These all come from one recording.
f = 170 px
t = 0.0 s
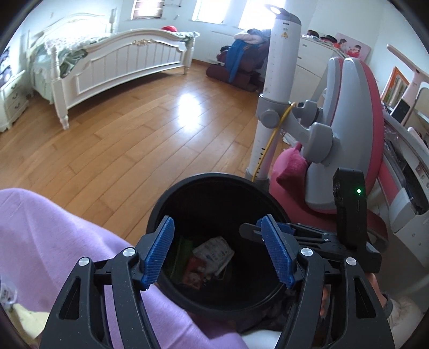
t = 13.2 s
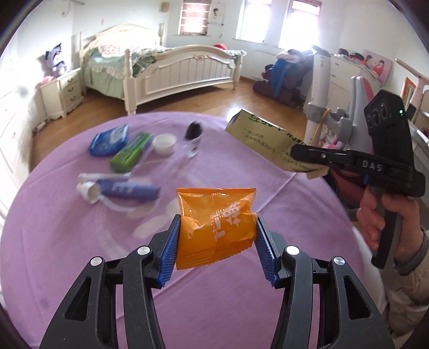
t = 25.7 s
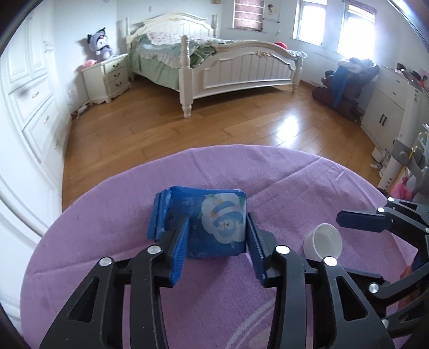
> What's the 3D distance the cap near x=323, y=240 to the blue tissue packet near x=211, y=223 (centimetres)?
Approx. 10.1 centimetres.
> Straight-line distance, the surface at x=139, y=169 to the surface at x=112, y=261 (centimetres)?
Approx. 11.9 centimetres.
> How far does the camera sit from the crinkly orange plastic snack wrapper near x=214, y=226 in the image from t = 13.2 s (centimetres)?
Approx. 10.3 centimetres.
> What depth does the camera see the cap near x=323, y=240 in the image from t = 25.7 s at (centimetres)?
Approx. 11.8 centimetres.
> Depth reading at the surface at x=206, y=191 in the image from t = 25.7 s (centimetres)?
Approx. 12.1 centimetres.
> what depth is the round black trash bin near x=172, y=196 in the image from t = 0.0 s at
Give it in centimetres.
Approx. 28.6 centimetres.
